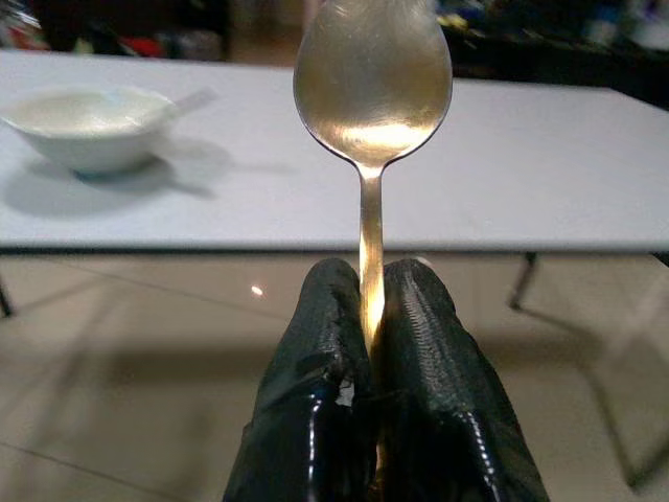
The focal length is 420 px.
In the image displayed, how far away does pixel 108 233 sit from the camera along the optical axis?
33.8cm

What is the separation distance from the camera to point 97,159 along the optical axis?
1.245ft

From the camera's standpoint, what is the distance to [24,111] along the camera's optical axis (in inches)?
16.08

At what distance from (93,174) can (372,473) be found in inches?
16.66

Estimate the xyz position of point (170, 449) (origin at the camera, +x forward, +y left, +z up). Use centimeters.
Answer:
(84.5, 32.4, -40.2)

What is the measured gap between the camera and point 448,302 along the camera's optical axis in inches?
3.14

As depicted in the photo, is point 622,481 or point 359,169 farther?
point 622,481

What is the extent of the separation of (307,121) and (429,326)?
0.073m

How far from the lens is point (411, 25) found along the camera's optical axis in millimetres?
118

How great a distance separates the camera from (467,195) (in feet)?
1.443

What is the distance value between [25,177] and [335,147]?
40.8 cm

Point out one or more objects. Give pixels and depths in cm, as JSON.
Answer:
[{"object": "upright spoon", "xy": [373, 85], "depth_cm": 11.8}]

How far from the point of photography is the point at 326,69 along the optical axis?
119 mm

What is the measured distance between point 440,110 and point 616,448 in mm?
1090

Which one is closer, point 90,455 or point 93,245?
point 93,245

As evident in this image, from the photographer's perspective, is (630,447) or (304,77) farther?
(630,447)

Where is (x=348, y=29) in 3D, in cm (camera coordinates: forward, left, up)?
(11.8, -0.4, 6.1)

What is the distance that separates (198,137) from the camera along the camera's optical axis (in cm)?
50.6
